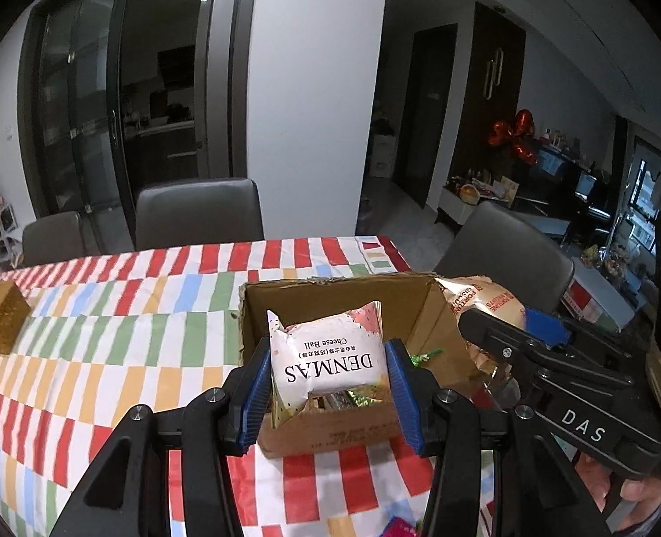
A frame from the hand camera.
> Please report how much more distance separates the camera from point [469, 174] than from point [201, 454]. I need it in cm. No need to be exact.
209 centimeters behind.
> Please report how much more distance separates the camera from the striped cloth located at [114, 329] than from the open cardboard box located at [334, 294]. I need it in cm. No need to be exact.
6 centimeters behind.
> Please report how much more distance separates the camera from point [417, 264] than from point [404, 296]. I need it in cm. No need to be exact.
157 centimeters behind.
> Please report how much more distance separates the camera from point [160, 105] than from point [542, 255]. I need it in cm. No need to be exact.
196 centimeters behind.
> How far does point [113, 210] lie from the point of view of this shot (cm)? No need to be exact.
Estimated at 127 centimeters.
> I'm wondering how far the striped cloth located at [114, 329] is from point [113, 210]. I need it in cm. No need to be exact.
approx 141 centimeters
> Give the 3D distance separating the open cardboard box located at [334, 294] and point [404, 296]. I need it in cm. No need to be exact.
I'd say 9 centimeters.
